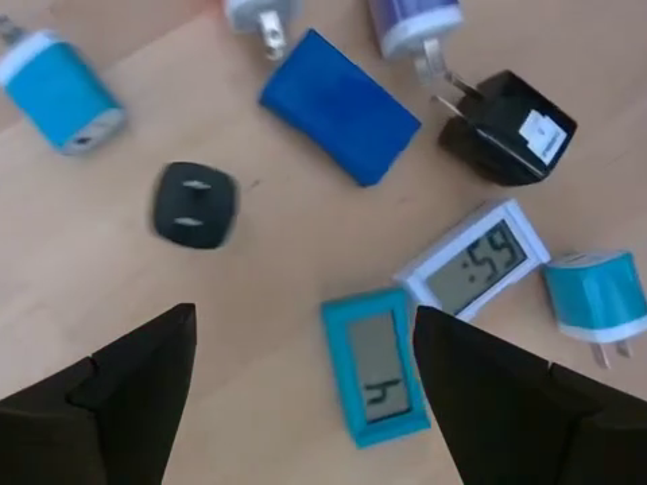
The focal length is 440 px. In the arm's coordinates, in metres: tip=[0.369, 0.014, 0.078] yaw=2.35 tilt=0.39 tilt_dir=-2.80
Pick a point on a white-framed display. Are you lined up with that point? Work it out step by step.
White-framed display: at (475, 260)
Going straight down, the gripper lands at: (252, 290)
Error right in the picture ~ 0.100 m
Error up in the picture ~ 0.013 m
Picture right, in the arm's axes = (cos(yaw), sin(yaw)) = (cos(2.35), sin(2.35)) = (-0.703, 0.711)
Picture up, in the arm's axes = (-sin(yaw), cos(yaw)) = (-0.711, -0.703)
Move = error right * picture right + error up * picture up = 0.100 * (-0.703, 0.711) + 0.013 * (-0.711, -0.703) = (-0.080, 0.062) m
Target = tip + move = (0.369, 0.014) + (-0.080, 0.062) = (0.289, 0.076) m
Distance to move = sqrt((-0.080)**2 + 0.062**2) = 0.101 m
Lined up (within 0.02 m)? 0.101 >= 0.02, so no
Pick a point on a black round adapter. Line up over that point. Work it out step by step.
Black round adapter: at (192, 206)
Going straight down, the gripper lands at: (252, 290)
Error right in the picture ~ -0.027 m
Error up in the picture ~ 0.032 m
Picture right, in the arm's axes = (cos(yaw), sin(yaw)) = (cos(2.35), sin(2.35)) = (-0.703, 0.711)
Picture up, in the arm's axes = (-sin(yaw), cos(yaw)) = (-0.711, -0.703)
Move = error right * picture right + error up * picture up = -0.027 * (-0.703, 0.711) + 0.032 * (-0.711, -0.703) = (-0.004, -0.042) m
Target = tip + move = (0.369, 0.014) + (-0.004, -0.042) = (0.365, -0.028) m
Distance to move = sqrt((-0.004)**2 + (-0.042)**2) = 0.042 m
Already lined up (within 0.02 m)? 0.042 >= 0.02, so no
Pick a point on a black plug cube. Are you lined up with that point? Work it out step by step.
Black plug cube: at (507, 128)
Going straight down, the gripper lands at: (252, 290)
Error right in the picture ~ 0.101 m
Error up in the picture ~ 0.069 m
Picture right, in the arm's axes = (cos(yaw), sin(yaw)) = (cos(2.35), sin(2.35)) = (-0.703, 0.711)
Picture up, in the arm's axes = (-sin(yaw), cos(yaw)) = (-0.711, -0.703)
Move = error right * picture right + error up * picture up = 0.101 * (-0.703, 0.711) + 0.069 * (-0.711, -0.703) = (-0.120, 0.023) m
Target = tip + move = (0.369, 0.014) + (-0.120, 0.023) = (0.249, 0.037) m
Distance to move = sqrt((-0.120)**2 + 0.023**2) = 0.122 m
Lined up (within 0.02 m)? 0.122 >= 0.02, so no
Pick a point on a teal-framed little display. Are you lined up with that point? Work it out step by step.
Teal-framed little display: at (374, 367)
Going straight down, the gripper lands at: (252, 290)
Error right in the picture ~ 0.053 m
Error up in the picture ~ -0.034 m
Picture right, in the arm's axes = (cos(yaw), sin(yaw)) = (cos(2.35), sin(2.35)) = (-0.703, 0.711)
Picture up, in the arm's axes = (-sin(yaw), cos(yaw)) = (-0.711, -0.703)
Move = error right * picture right + error up * picture up = 0.053 * (-0.703, 0.711) + (-0.034) * (-0.711, -0.703) = (-0.013, 0.062) m
Target = tip + move = (0.369, 0.014) + (-0.013, 0.062) = (0.356, 0.076) m
Distance to move = sqrt((-0.013)**2 + 0.062**2) = 0.063 m
Lined up (within 0.02 m)? 0.063 >= 0.02, so no
